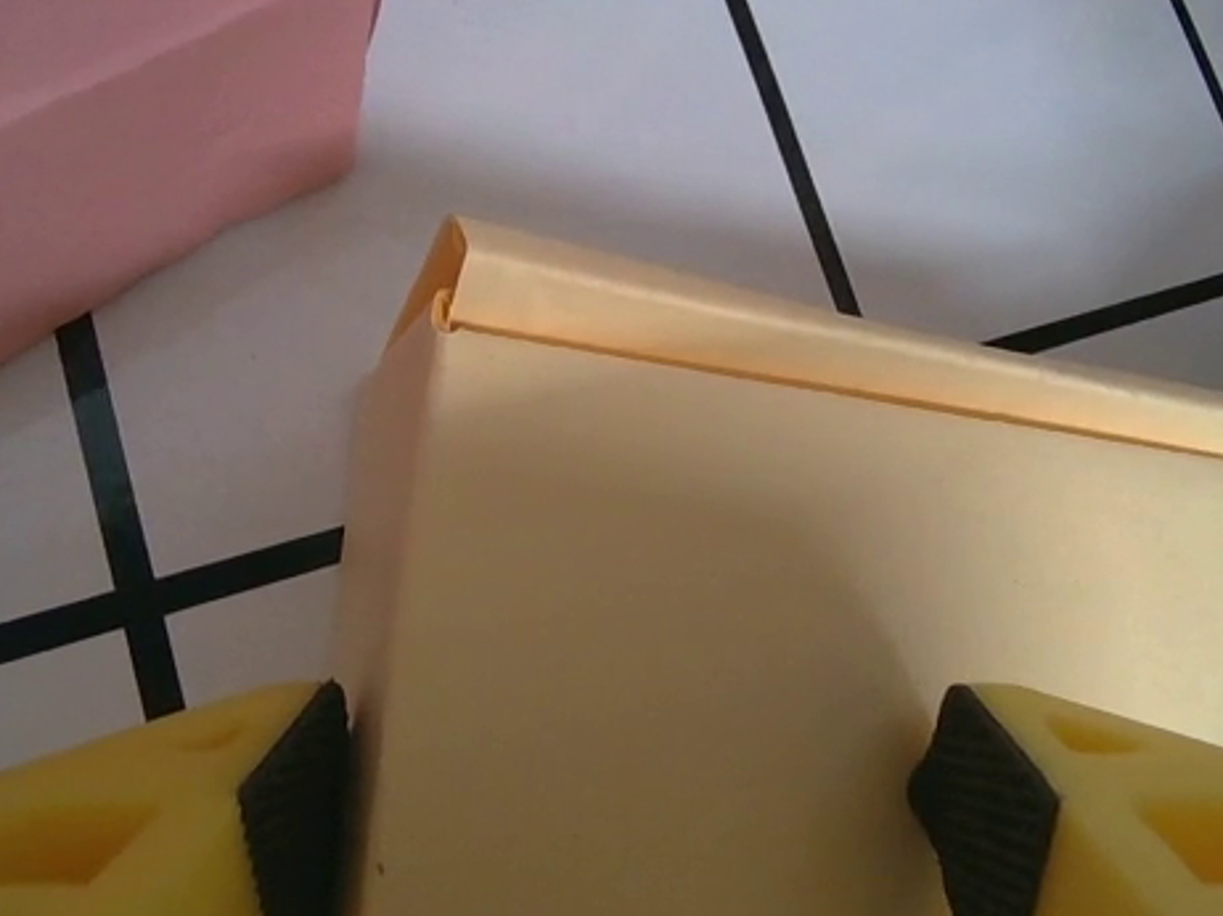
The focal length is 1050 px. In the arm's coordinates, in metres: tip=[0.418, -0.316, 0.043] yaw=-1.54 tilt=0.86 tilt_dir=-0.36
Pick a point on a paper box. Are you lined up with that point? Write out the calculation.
Paper box: pixel (689, 538)
Going straight down, the gripper lands at: (651, 734)
Offset right in the image ≈ -0.001 m
Offset up in the image ≈ 0.016 m
Image right, in the arm's axes = (cos(yaw), sin(yaw)) = (cos(-1.54), sin(-1.54)) = (0.031, -1.000)
Image up, in the arm's axes = (-sin(yaw), cos(yaw)) = (1.000, 0.031)
Move = offset right × image right + offset up × image up = -0.001 × (0.031, -1.000) + 0.016 × (1.000, 0.031) = (0.016, 0.001) m
Goal = tip + move = (0.418, -0.316) + (0.016, 0.001) = (0.434, -0.315) m
Distance to move = √(0.016² + 0.001²) = 0.016 m
Lined up (within 0.02 m)? 0.016 < 0.02, so yes
